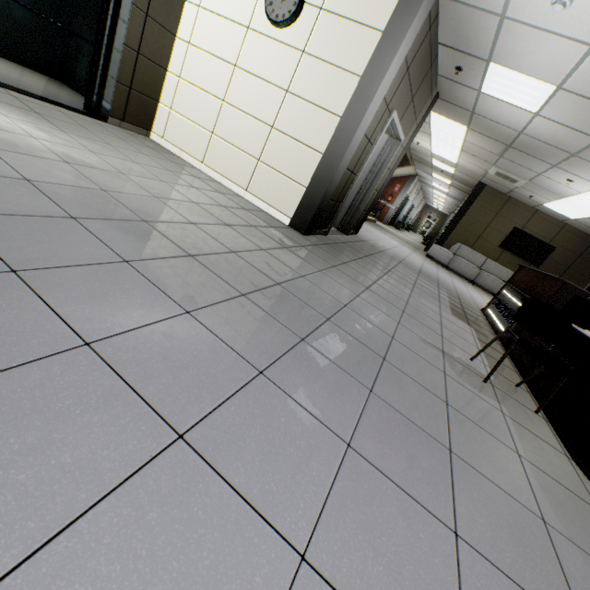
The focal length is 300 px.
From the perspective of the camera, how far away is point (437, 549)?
105cm

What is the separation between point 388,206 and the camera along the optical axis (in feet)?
59.6

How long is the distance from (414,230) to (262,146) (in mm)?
33395

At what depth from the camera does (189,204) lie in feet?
10.2

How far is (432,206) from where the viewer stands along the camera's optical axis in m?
32.5

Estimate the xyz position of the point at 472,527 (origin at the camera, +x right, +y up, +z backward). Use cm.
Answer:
(73, -96, -121)

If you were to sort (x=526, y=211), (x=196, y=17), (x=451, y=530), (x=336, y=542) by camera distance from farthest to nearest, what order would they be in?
(x=526, y=211), (x=196, y=17), (x=451, y=530), (x=336, y=542)

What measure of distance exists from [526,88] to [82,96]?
7.69 m

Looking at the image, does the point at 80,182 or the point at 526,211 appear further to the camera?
the point at 526,211

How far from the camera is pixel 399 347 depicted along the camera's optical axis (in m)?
2.50

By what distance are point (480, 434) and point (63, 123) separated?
5.15 m

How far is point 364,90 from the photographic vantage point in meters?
3.76

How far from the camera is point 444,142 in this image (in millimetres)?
8898

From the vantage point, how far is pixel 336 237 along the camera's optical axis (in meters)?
5.74

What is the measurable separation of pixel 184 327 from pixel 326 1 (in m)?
4.67

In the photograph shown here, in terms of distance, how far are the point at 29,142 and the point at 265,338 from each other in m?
2.70

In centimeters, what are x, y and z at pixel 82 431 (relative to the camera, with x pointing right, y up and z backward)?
(-60, -39, -84)

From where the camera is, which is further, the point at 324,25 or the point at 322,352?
the point at 324,25

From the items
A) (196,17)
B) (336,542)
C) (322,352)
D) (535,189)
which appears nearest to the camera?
(336,542)

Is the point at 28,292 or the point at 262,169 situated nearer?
the point at 28,292

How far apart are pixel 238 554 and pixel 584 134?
7039 mm

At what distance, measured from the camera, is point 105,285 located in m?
1.41

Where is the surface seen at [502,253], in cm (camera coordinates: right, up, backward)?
(792, 160, -1124)
